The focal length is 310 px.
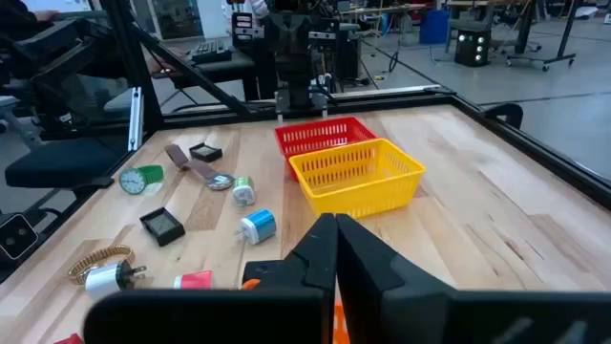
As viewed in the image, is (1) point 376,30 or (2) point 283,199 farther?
(1) point 376,30

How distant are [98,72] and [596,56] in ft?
19.742

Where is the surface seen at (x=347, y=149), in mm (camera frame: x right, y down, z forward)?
(61, -35, 454)

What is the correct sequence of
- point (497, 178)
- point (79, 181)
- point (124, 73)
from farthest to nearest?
point (124, 73) → point (79, 181) → point (497, 178)

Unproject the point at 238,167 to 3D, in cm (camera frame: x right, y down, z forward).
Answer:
(-12.0, -1.1, 55.4)

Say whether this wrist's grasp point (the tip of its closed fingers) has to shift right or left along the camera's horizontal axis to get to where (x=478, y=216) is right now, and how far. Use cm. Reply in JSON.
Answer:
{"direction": "right", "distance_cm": 20.6}

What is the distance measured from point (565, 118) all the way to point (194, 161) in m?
3.307

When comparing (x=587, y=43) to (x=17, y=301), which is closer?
(x=17, y=301)

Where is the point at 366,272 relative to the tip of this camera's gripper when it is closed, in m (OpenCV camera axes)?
(0.003, 0.003, -0.043)

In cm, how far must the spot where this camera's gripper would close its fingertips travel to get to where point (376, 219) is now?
30.2

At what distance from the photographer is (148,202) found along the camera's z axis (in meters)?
0.478

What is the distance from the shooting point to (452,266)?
321mm

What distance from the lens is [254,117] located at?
753 mm

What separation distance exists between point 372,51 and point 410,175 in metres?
5.484

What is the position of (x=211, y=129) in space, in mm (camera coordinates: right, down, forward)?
(-225, -105, 740)

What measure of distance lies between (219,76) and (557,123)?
287.9cm

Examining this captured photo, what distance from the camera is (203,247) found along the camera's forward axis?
377 mm

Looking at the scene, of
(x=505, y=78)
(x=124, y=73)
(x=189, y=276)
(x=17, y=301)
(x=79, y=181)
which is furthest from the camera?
(x=505, y=78)

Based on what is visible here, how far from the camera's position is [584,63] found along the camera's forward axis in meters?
4.131

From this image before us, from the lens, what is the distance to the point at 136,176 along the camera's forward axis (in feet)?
1.621

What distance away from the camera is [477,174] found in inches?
18.53

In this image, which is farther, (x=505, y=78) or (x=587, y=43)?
(x=587, y=43)

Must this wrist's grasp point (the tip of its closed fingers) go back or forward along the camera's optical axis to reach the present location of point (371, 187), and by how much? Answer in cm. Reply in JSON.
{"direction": "forward", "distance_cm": 25.5}

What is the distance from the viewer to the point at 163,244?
38.5cm

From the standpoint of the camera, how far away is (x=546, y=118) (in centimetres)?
273.1

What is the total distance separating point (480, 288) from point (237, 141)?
509 millimetres

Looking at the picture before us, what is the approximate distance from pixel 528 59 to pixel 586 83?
825 mm
